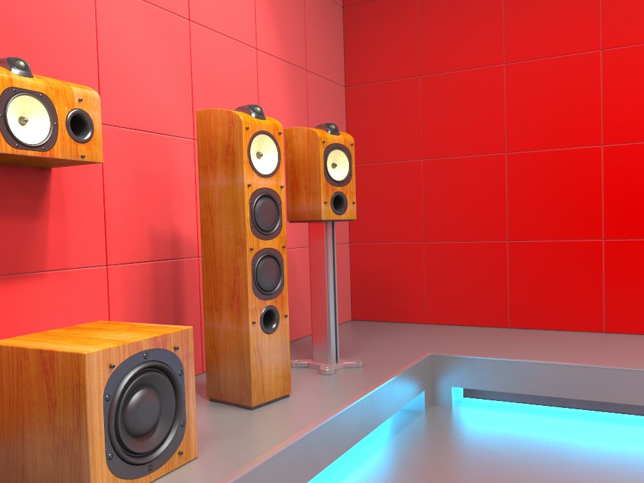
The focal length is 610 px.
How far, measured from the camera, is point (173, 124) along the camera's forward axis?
8.19ft

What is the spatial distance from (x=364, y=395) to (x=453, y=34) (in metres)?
2.32

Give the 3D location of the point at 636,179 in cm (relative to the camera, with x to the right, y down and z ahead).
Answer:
(163, -32, 315)

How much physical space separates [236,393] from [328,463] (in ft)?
1.32

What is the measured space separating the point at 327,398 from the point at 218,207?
2.57 feet

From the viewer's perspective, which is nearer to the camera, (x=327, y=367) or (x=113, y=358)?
(x=113, y=358)

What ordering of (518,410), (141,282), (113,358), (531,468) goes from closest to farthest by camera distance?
1. (113,358)
2. (531,468)
3. (141,282)
4. (518,410)

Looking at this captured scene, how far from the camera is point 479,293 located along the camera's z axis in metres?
3.56

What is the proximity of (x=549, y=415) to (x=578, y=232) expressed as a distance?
3.59 feet

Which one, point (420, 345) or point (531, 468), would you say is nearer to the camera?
point (531, 468)

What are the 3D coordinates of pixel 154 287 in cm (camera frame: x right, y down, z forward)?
(-65, 18, 239)

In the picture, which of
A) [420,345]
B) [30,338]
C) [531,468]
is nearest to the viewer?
[30,338]

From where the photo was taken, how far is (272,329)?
215 centimetres

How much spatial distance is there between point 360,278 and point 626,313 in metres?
1.54

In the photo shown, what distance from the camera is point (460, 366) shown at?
2.81m

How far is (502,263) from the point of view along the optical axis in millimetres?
3489

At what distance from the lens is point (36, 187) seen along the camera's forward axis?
194 cm

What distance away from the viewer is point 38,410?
141 cm

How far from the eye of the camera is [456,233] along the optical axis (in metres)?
3.61

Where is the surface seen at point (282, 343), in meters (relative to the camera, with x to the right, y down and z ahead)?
(-0.14, 0.37, 2.19)

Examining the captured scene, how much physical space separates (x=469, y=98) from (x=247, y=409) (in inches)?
90.9

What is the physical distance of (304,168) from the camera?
2588mm
